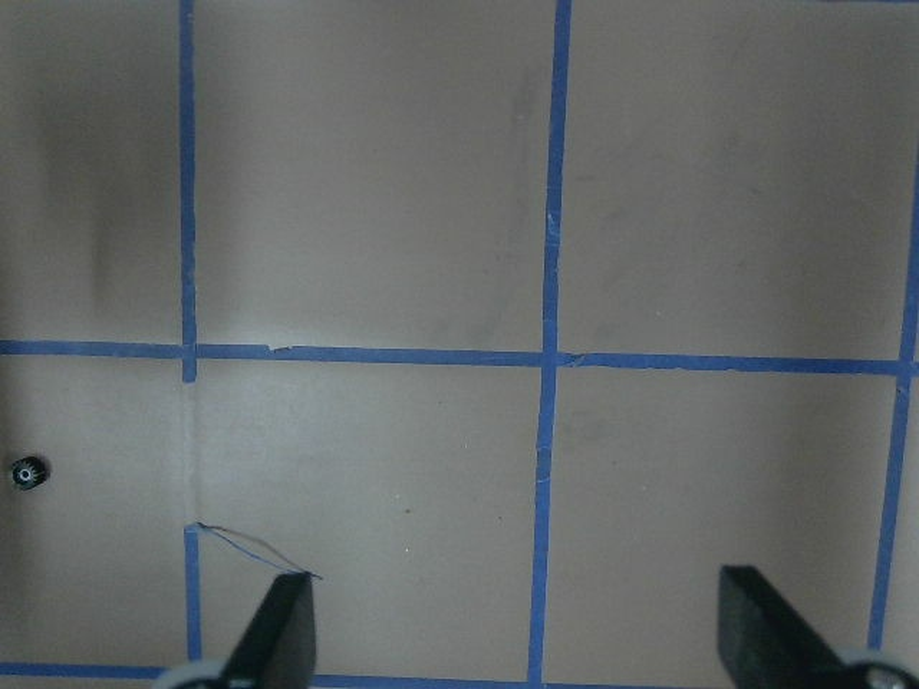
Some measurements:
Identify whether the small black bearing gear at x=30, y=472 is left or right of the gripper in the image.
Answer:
Left.
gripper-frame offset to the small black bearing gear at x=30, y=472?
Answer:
Left 31.3 cm, then down 6.5 cm, then forward 29.7 cm.
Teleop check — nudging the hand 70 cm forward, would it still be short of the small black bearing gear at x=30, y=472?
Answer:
No.
